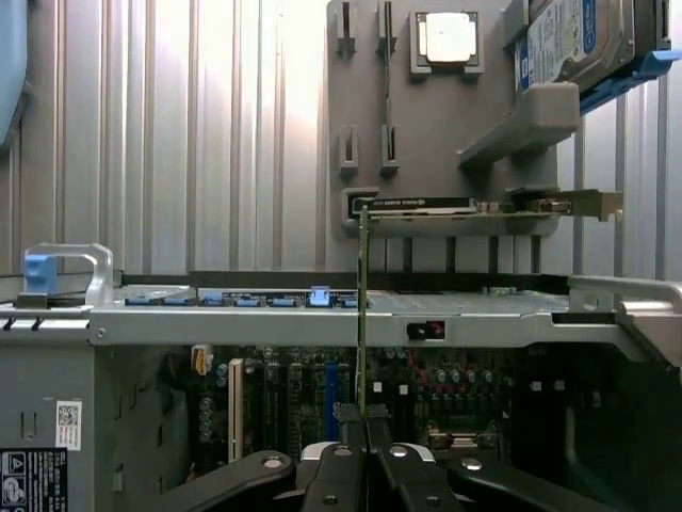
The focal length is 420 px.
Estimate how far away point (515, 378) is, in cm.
36.7
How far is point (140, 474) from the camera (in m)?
0.274
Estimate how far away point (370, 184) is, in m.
0.375
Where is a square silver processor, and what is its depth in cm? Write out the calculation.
Location: (451, 31)
Endpoints: (425, 37), (475, 37)
Span in the image = 475 - 425 = 50 px
Real span ~ 4.5 cm
Depth = focal length * real span / span in the image = 420 * 4.5 / 50 = 37.8 cm
